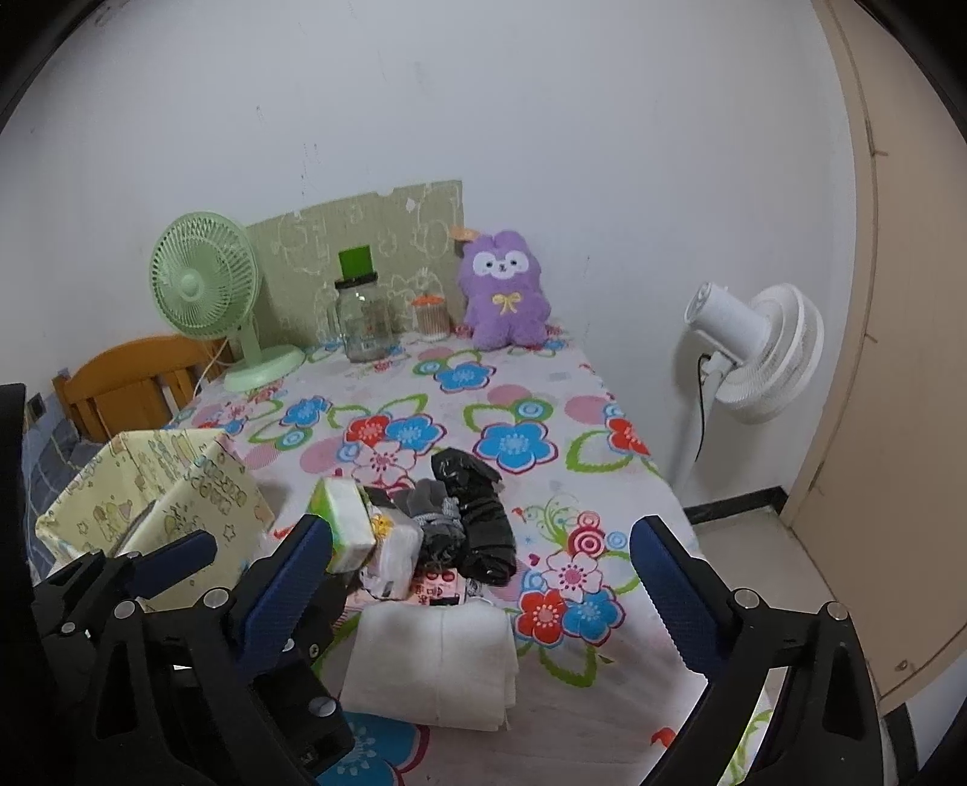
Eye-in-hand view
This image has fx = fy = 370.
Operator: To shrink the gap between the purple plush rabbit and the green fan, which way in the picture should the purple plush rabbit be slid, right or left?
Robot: Left.
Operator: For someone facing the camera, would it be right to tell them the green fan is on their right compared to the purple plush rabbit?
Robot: Yes.
